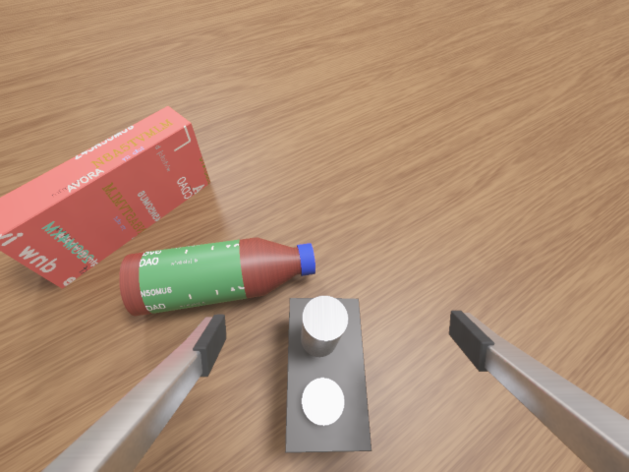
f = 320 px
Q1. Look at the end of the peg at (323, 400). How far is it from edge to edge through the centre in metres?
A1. 0.028 meters

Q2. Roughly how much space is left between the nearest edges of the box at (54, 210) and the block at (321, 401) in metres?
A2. 0.181 meters

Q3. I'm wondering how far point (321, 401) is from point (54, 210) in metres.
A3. 0.250 meters

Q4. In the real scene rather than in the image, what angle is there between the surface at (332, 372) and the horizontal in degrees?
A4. 0°

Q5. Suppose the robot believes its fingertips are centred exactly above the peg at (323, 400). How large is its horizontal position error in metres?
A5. 0.027 meters

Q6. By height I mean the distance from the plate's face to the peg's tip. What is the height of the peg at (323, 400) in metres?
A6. 0.007 meters

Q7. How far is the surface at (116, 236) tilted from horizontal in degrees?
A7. 90°

